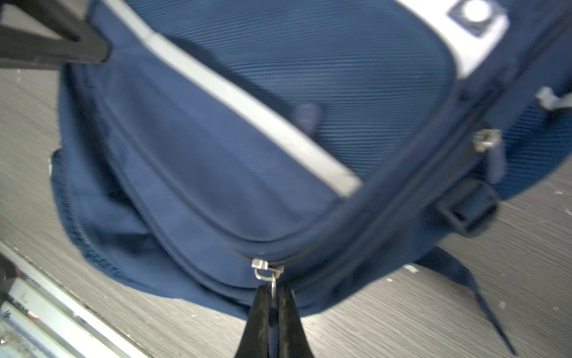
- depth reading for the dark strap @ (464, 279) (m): 0.183
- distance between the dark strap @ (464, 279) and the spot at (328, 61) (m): 0.220
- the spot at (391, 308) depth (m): 0.190
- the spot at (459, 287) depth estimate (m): 0.183
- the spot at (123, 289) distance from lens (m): 0.230
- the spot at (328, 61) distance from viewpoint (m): 0.099
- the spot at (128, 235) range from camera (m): 0.134
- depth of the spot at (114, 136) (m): 0.127
